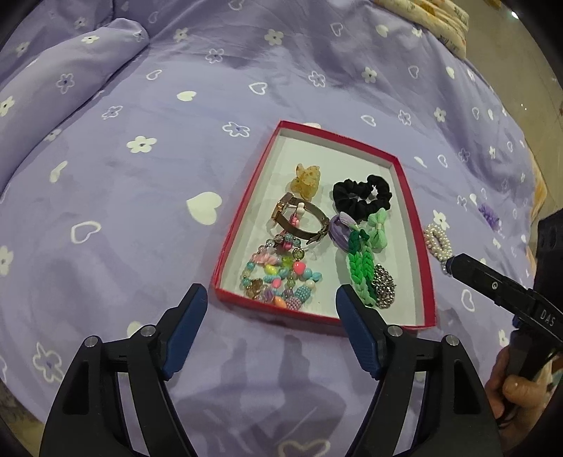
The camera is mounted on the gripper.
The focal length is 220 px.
### How far is the point at column 347, row 365 located from the shallow red-rimmed white tray at pixel column 410, row 197, in m?
0.237 meters

### Is the point at column 294, row 240 less than 0.5 meters away from where the picture was taken?
Yes

### The shallow red-rimmed white tray at pixel column 410, row 197: less than 0.1 meters from camera?
No

### is the point at column 364, row 141 more distant from the lens than the point at column 347, row 365
Yes

### How far is the point at column 394, row 184 beyond the point at column 350, row 263 as seen from the camera, in m?
0.114 meters

### The point at column 246, row 369 or the point at column 333, row 177: which one is farther away from the camera?
The point at column 333, row 177

